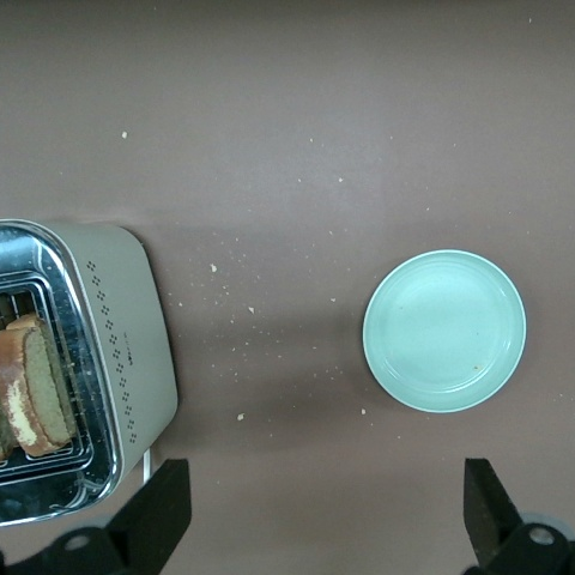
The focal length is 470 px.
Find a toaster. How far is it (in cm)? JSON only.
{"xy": [79, 274], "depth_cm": 37.3}
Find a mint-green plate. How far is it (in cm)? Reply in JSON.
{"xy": [443, 328], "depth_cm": 57.2}
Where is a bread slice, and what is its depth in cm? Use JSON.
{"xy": [25, 383], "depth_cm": 32.7}
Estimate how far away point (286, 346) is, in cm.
56.5
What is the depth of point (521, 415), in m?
0.600
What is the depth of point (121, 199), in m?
0.528
